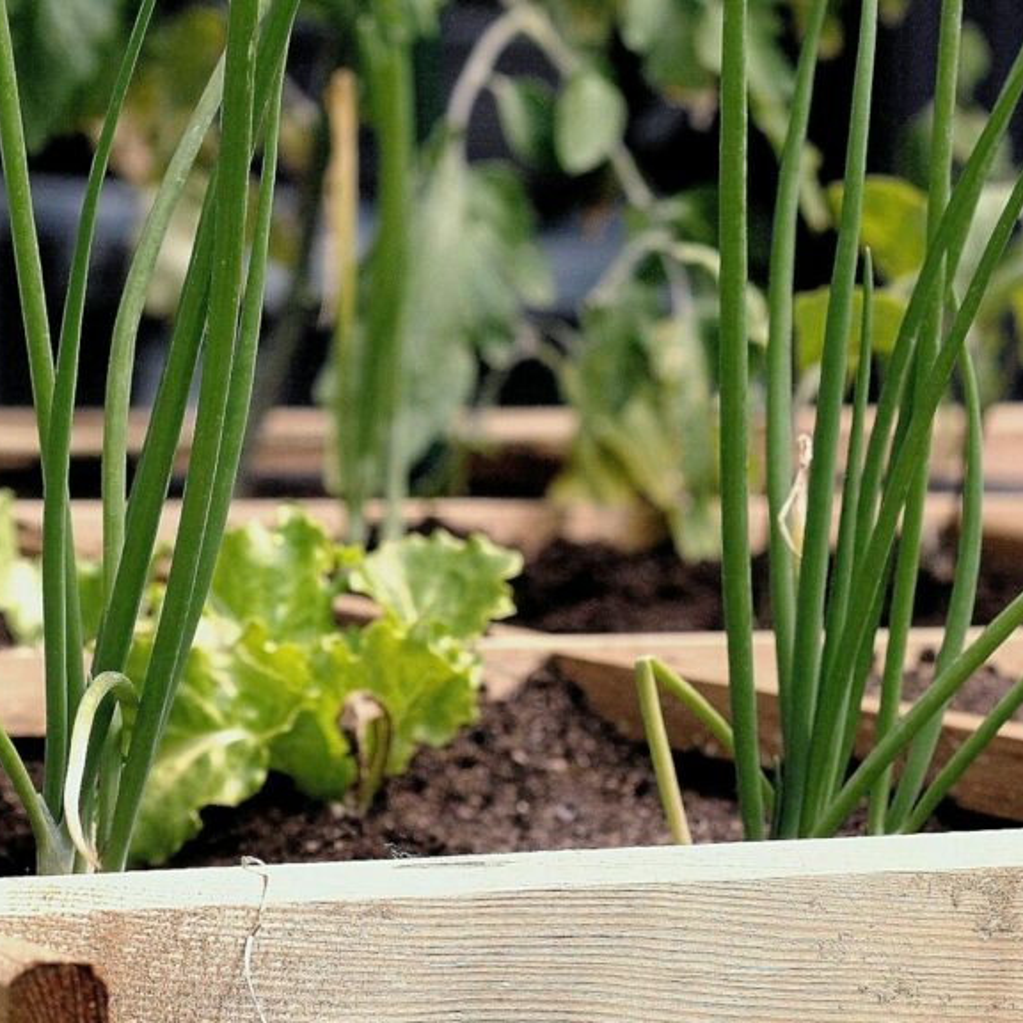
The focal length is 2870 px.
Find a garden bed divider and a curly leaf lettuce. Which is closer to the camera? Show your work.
Garden bed divider: at (611, 688), depth ≈ 133.5 cm
Curly leaf lettuce: at (322, 670), depth ≈ 115.6 cm
Compare the depths: 115.6 < 133.5
Closer to the camera: curly leaf lettuce
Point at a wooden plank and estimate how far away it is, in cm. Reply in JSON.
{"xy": [1007, 759], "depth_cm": 120.1}
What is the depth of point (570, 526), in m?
1.93
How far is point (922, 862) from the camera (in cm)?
92.6
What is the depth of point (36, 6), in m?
1.40
